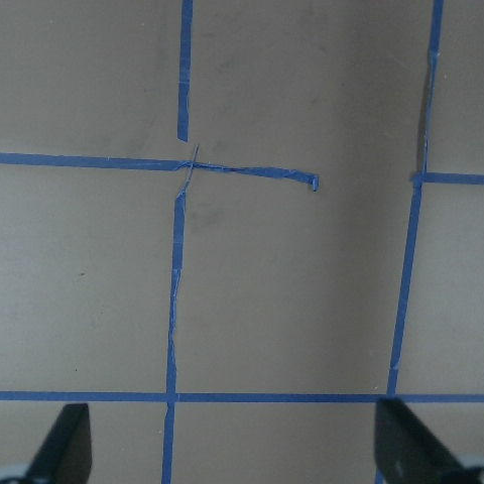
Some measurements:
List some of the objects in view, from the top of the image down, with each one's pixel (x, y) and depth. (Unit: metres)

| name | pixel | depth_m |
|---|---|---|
| blue tape strip | [437, 15] | 0.434 |
| blue tape strip | [185, 86] | 0.430 |

